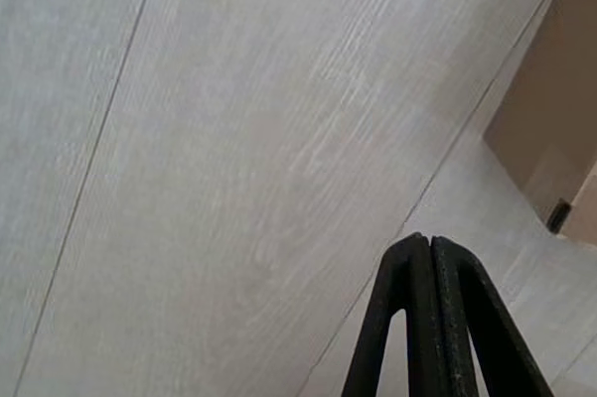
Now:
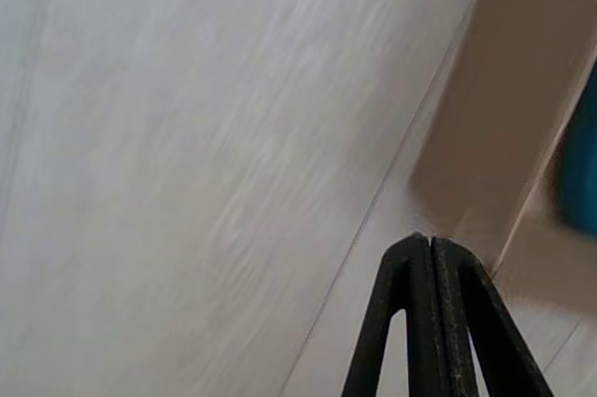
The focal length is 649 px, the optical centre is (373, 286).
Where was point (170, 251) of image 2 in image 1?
[255, 174]
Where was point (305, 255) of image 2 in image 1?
[380, 192]
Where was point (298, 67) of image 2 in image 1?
[400, 4]
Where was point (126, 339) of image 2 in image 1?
[201, 259]
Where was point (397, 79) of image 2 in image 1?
[491, 26]
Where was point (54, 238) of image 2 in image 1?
[150, 150]
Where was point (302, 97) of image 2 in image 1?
[399, 34]
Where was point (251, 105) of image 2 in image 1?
[351, 37]
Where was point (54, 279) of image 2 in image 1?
[144, 191]
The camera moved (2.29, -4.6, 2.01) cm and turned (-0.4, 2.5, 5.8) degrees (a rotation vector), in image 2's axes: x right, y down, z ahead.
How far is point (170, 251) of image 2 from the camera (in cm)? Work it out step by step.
Match in image 1: (255, 174)
Lens distortion: small
Without the rotation = (255, 174) rotated by (0.4, -2.5, -5.8) degrees = (214, 182)
Parallax in y = 182 - 251 = -69 px
Pixels from centre = 182 - 286 = -104 px
Depth = (focal length · move down - pixels from centre · move ahead) / parallax = (649 · (-4.6) - (-104) · 2.01) / (-69) = (-2985.4 - (-209.04)) / (-69) = -2776.36 / (-69) = 40.2 cm
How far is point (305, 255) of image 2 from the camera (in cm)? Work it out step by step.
Match in image 1: (380, 192)
Lens distortion: small
Without the rotation = (380, 192) rotated by (0.4, -2.5, -5.8) degrees = (342, 189)
Parallax in y = 189 - 255 = -66 px
Pixels from centre = 189 - 286 = -97 px
Depth = (focal length · move down - pixels from centre · move ahead) / parallax = (649 · (-4.6) - (-97) · 2.01) / (-66) = (-2985.4 - (-194.97)) / (-66) = -2790.43 / (-66) = 42.3 cm
